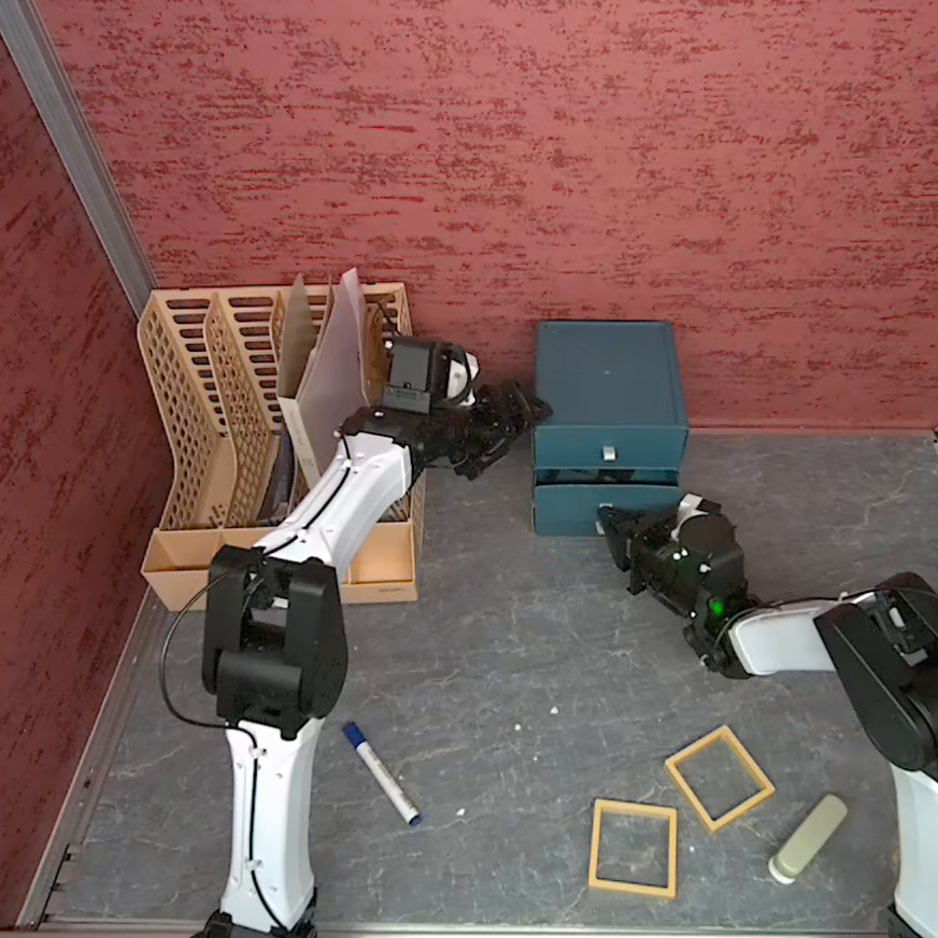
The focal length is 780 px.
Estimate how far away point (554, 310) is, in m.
1.096
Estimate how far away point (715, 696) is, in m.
0.955
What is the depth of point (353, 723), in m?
0.926
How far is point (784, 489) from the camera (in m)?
1.169
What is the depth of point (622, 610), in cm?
103.0
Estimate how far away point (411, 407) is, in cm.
78.7
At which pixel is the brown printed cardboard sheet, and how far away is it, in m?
(300, 323), 0.986 m
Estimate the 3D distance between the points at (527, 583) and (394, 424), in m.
0.388
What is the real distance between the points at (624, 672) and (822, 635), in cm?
40.7
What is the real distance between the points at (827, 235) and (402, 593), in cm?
71.8
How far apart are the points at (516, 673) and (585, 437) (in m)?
0.306
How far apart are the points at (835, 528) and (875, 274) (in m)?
0.354
